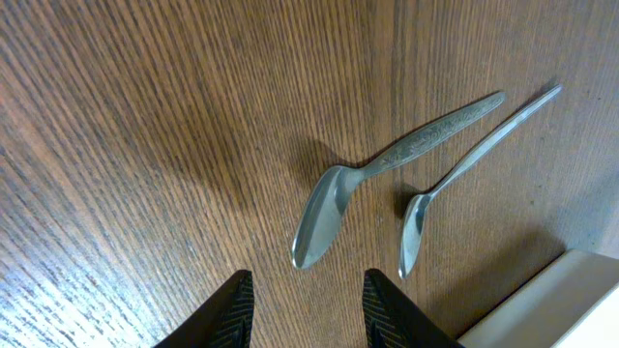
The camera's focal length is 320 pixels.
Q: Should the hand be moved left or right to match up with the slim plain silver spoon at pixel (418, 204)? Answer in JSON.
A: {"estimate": "right"}
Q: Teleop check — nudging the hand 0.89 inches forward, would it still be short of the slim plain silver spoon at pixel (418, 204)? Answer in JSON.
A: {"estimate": true}
